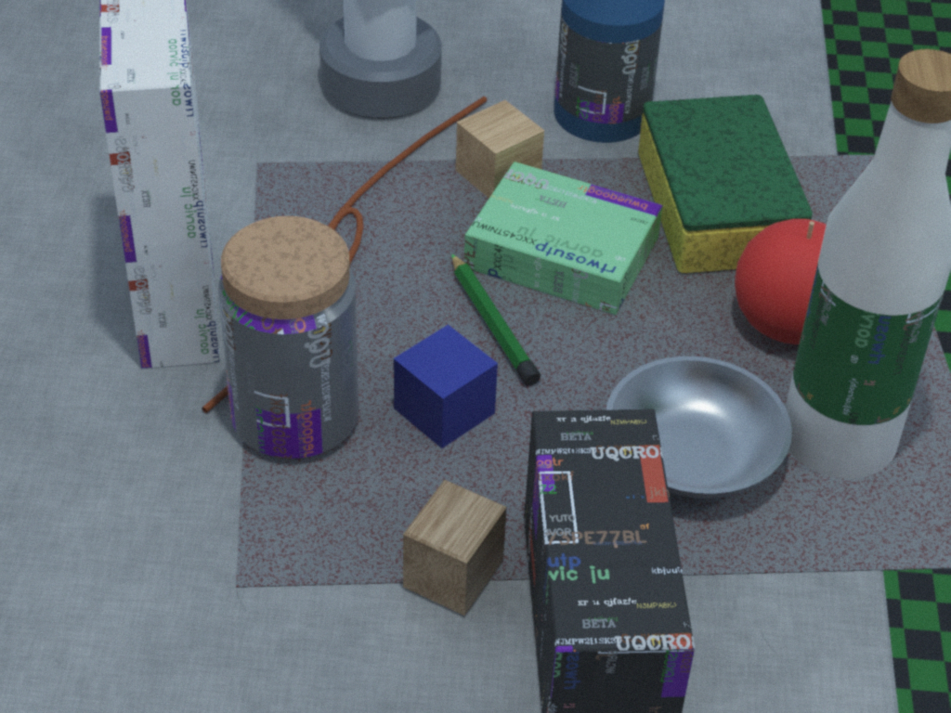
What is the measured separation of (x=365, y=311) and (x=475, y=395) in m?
0.107

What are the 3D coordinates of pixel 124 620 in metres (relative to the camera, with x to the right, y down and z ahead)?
(-0.163, 0.123, 0.819)

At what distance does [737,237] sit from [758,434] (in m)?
0.135

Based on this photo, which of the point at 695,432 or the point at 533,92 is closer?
the point at 695,432

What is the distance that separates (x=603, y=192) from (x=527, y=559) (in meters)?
0.253

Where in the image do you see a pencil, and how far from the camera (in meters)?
[496,323], 0.951 meters

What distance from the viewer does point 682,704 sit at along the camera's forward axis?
75.1 centimetres

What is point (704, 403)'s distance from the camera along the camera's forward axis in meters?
0.917

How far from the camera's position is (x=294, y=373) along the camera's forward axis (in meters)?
0.841

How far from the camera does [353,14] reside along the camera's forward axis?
105.9 centimetres

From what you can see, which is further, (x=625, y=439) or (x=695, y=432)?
(x=695, y=432)

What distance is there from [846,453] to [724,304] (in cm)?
13.5

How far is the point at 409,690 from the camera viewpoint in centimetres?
79.7

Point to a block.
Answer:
[445, 385]

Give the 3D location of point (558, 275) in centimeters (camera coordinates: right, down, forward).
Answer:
(4.6, -4.5, 96.9)

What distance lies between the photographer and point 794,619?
0.831m

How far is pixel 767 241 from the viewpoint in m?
0.931

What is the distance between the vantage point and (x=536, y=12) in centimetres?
117.8

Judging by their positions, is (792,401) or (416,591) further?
(792,401)
